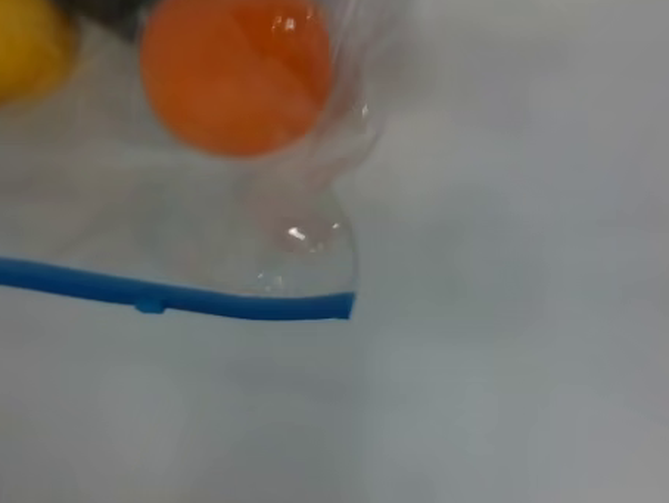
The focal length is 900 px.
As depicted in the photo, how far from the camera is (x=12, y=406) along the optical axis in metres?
0.466

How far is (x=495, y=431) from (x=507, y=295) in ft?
0.180

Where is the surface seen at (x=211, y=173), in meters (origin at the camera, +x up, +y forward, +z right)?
(0.037, 0.421, -0.058)

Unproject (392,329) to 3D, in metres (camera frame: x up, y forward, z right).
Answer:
(-0.033, 0.383, 0.025)

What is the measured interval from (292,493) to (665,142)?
0.213 meters

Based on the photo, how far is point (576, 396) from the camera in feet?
1.153

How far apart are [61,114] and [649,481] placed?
320mm

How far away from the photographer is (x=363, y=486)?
1.266ft

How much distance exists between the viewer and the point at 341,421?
391 mm

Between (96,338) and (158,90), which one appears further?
(96,338)

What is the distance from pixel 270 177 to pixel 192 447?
0.133 meters

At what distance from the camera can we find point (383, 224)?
1.268ft

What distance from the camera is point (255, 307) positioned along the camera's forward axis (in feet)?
1.347

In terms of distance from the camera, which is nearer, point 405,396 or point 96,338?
point 405,396

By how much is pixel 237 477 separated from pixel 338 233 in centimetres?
12.2

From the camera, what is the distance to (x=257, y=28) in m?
0.349

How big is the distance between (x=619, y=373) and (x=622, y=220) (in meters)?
0.058

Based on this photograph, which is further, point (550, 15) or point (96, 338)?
point (96, 338)

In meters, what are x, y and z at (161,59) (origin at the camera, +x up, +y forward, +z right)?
(0.077, 0.361, -0.069)

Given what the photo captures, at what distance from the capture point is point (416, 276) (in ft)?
1.247

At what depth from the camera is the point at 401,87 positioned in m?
0.385
